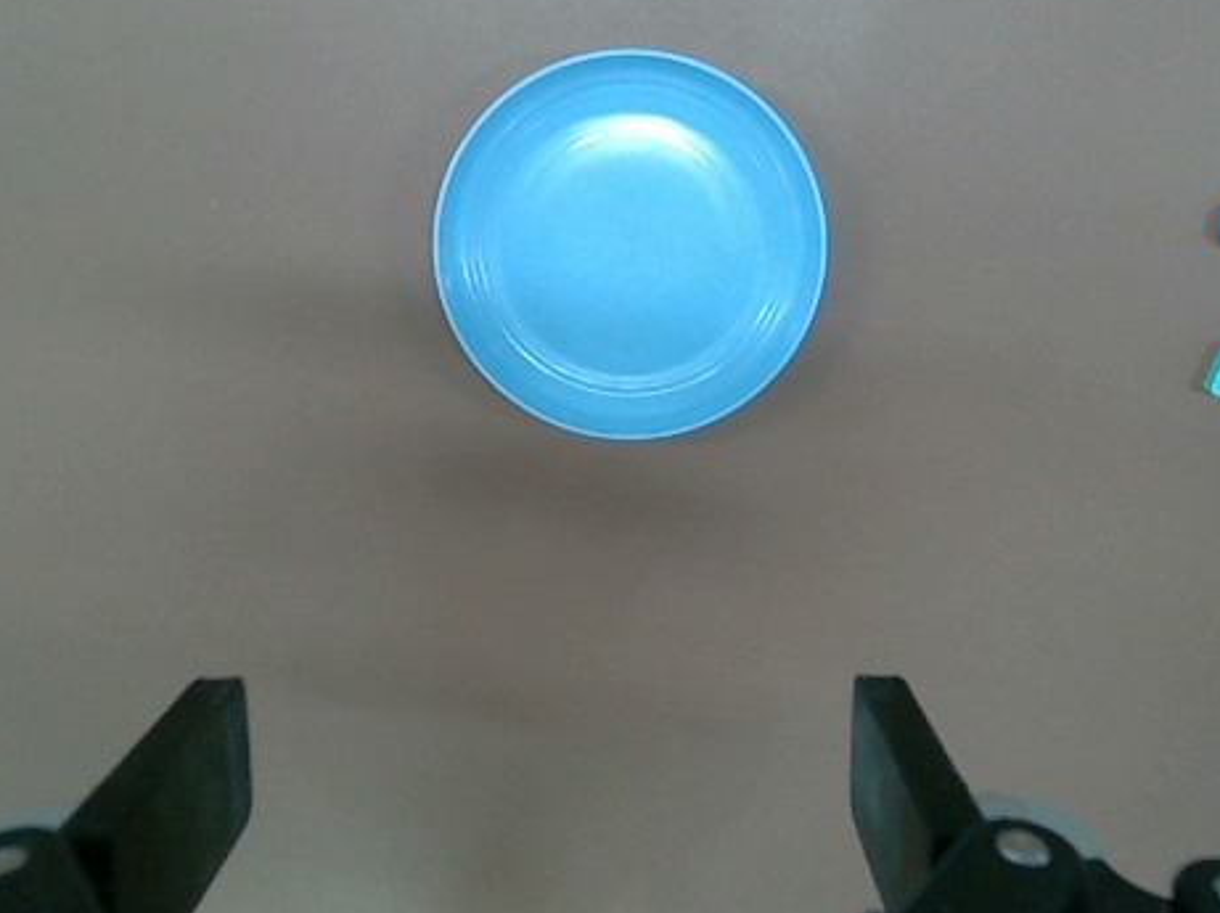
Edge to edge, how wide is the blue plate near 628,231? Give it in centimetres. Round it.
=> 20 cm
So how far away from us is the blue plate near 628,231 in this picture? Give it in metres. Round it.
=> 0.53 m
